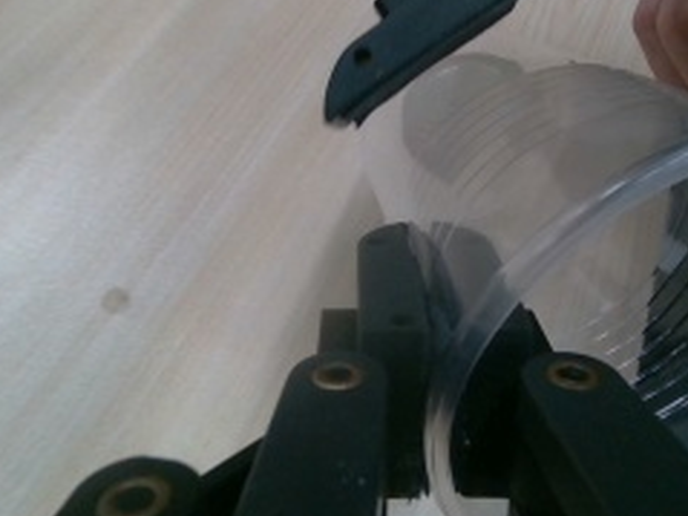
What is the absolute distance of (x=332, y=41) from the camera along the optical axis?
0.209 metres

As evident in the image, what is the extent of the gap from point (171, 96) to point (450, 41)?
10.2 centimetres

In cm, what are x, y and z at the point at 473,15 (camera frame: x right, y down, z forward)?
(2.1, -3.9, 10.0)

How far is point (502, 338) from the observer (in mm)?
79

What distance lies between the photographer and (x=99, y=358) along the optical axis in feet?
0.482

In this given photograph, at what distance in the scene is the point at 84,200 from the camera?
158 millimetres

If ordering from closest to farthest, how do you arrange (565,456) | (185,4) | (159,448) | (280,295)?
1. (565,456)
2. (159,448)
3. (280,295)
4. (185,4)

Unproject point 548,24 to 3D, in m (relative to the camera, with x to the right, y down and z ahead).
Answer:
(0.087, -0.099, 0.259)

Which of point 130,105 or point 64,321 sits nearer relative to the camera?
point 64,321

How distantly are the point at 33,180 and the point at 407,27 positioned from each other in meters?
0.104

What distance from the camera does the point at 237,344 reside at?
16.1 centimetres

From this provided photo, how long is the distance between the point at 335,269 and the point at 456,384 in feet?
0.338

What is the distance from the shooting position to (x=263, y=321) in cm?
16.5

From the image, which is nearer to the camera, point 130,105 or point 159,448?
point 159,448

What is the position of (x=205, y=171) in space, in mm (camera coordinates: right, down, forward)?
(-38, -24, 174)

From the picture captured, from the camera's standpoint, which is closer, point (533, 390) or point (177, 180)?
point (533, 390)

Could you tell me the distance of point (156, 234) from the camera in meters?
0.162

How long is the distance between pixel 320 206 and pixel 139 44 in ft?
0.230

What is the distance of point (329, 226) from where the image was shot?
183 millimetres

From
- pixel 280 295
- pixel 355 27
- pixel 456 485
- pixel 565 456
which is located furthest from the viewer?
pixel 355 27

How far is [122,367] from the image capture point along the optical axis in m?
0.148
